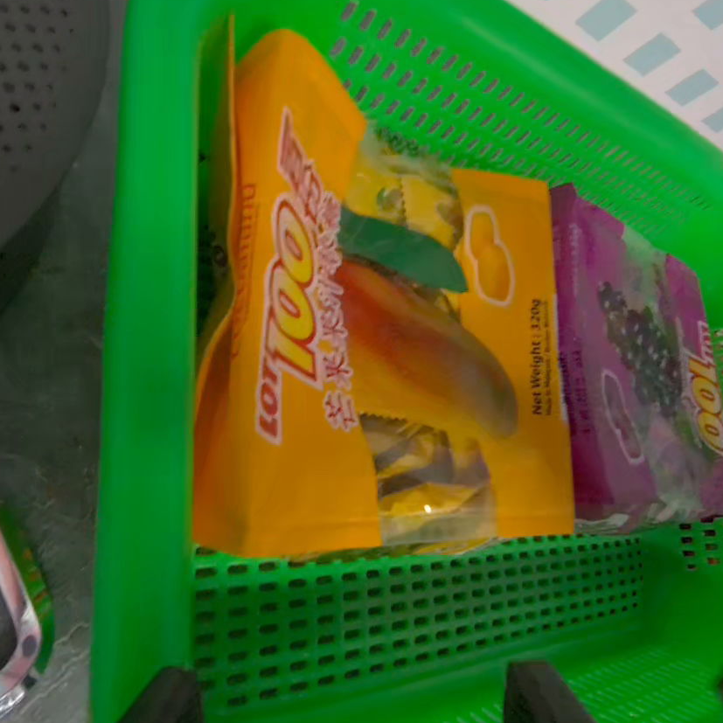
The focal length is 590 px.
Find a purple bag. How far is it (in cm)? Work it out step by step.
Position in the image: (642, 383)
Edges: (627, 227), (657, 524)
Size in the image = sqrt((657 - 627)^2 + (524 - 227)^2) = 299 px
Real size: about 13.5 cm
Distance from the camera = focal length * real size / size in the image = 590 * 13.5 / 299 = 26.6 cm
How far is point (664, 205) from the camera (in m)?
0.308
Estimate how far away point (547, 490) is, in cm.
21.8
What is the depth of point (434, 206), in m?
0.219
